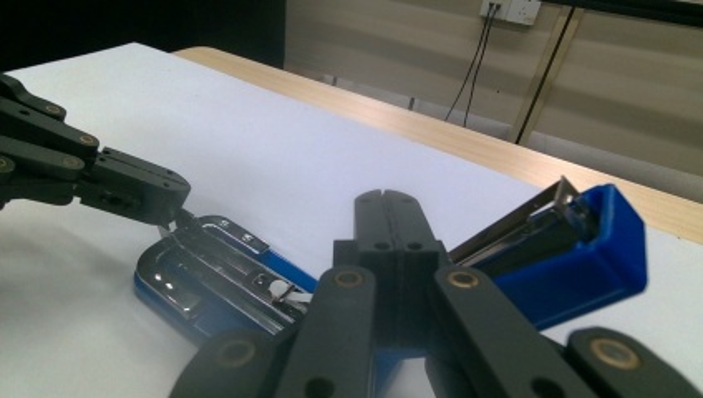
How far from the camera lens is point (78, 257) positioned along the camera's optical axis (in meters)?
0.19

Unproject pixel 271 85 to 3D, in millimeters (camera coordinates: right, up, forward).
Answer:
(-99, 139, 444)

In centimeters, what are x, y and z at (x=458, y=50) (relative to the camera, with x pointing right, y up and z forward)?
(37.5, 51.5, 125.2)

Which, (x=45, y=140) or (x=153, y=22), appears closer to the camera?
(x=45, y=140)

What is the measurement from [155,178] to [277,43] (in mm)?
1156

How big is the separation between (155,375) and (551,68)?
1.36 metres

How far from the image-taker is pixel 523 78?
1.23 m

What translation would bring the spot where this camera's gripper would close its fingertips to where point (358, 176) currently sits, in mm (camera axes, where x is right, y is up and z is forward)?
(-3, 23, 159)

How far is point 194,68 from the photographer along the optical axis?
41.0cm

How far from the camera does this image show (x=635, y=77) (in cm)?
109.6

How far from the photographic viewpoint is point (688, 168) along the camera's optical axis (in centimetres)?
115.0

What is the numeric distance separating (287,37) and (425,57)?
599 mm

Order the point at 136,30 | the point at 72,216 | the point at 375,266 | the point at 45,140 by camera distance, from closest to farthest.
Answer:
the point at 375,266, the point at 45,140, the point at 72,216, the point at 136,30

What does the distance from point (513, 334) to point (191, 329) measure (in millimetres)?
145

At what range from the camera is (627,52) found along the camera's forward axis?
3.524 ft

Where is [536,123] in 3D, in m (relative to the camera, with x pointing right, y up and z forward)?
(0.666, 0.269, 1.290)

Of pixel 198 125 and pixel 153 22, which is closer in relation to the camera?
pixel 198 125

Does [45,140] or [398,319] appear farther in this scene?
[45,140]

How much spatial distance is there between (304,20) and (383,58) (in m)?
0.37

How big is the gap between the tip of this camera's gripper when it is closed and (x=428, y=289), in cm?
4.1

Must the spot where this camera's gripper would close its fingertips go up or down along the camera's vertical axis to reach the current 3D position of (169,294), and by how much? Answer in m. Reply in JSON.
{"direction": "down", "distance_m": 0.037}

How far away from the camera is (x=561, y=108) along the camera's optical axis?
123.0cm

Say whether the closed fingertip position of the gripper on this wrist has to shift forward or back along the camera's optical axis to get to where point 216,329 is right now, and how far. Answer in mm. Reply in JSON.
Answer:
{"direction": "forward", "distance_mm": 43}

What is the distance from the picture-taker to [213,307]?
16.0 cm

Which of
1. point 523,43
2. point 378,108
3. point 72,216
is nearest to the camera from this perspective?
point 72,216

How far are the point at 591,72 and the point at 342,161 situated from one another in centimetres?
121.1

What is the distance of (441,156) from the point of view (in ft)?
0.99
